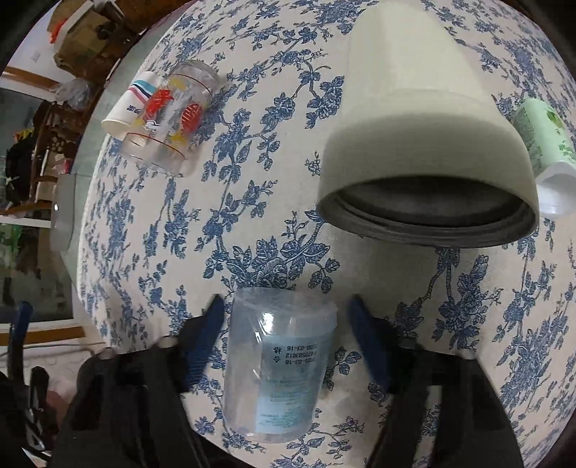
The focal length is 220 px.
Does pixel (183, 244) lie beyond 30 centimetres of the camera?
No
Does pixel (361, 381) lie beyond 30 centimetres of the camera?
No
Does pixel (97, 248) lie beyond 10 centimetres of the camera?
Yes
Does pixel (462, 245) lie beyond 14 centimetres of the camera?
No
